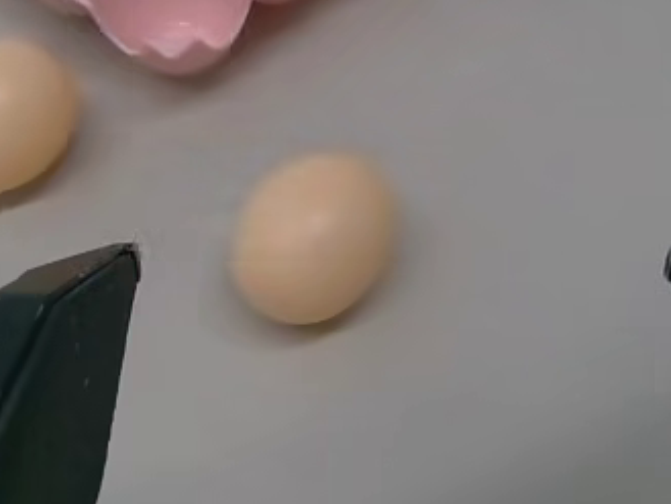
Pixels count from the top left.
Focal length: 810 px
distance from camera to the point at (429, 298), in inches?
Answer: 8.2in
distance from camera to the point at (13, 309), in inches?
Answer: 2.9in
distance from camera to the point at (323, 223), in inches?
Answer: 7.3in
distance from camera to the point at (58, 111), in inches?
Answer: 8.8in
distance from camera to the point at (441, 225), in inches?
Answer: 8.7in
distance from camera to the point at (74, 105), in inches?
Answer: 9.0in
